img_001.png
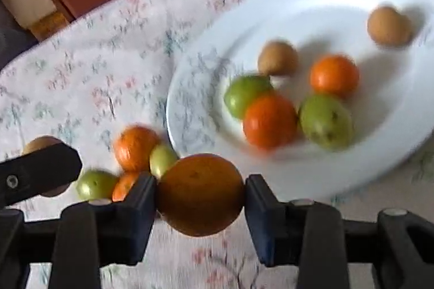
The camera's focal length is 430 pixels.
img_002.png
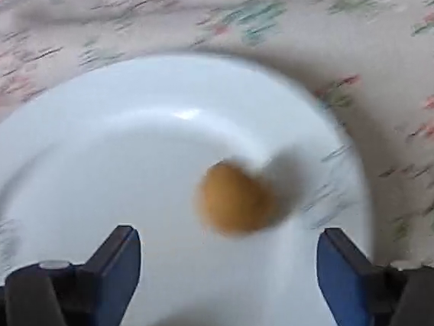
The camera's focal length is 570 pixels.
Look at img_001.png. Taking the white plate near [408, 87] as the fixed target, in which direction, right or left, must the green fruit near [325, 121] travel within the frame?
Right
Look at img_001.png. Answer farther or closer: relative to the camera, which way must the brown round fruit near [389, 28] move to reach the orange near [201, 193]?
Closer
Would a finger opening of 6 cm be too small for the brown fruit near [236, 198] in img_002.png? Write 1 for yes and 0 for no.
0
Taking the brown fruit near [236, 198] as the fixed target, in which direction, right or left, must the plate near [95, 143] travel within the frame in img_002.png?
Right
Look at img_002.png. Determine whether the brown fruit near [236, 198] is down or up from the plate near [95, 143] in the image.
Down
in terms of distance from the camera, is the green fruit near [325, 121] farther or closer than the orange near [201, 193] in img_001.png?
Farther
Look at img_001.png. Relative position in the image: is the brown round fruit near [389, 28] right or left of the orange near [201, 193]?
Right
